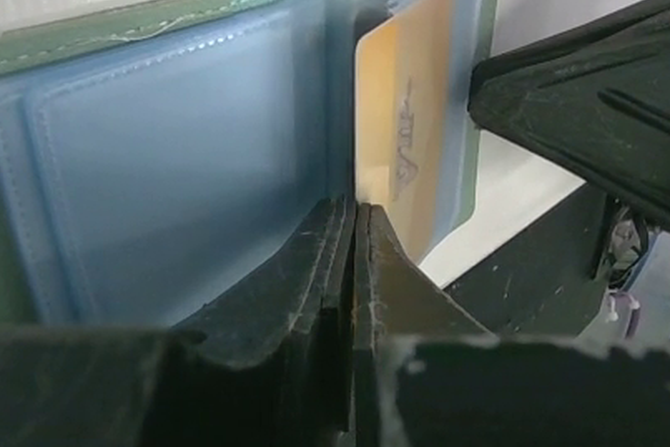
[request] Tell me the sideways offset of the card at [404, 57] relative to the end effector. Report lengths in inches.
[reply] 0.4 inches to the right.
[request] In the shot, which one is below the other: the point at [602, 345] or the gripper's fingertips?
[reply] The point at [602, 345].
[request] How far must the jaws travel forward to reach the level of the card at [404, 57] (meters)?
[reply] Around 0.035 meters.
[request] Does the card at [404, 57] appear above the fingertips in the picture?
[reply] Yes.
